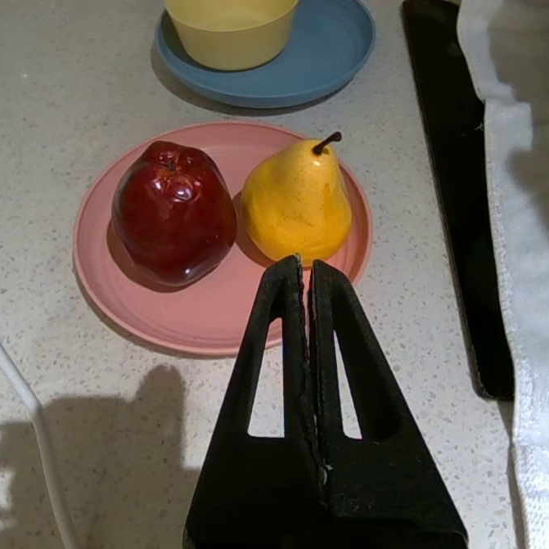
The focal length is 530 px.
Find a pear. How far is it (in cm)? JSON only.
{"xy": [294, 199], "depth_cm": 31.6}
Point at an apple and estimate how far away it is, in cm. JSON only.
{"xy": [174, 223], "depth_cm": 30.4}
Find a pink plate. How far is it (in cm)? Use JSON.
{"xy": [189, 320], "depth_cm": 35.1}
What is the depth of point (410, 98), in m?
0.487
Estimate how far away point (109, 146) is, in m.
0.450
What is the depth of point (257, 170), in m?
0.341
